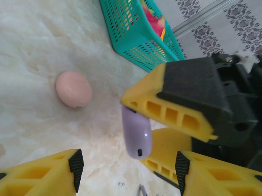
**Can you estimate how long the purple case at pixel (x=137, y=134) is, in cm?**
In real life, the purple case at pixel (x=137, y=134) is about 3.5 centimetres long.

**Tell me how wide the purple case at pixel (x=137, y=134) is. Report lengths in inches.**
The breadth of the purple case at pixel (x=137, y=134) is about 0.8 inches.

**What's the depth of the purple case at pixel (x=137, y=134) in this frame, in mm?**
The purple case at pixel (x=137, y=134) appears at a camera distance of 110 millimetres.

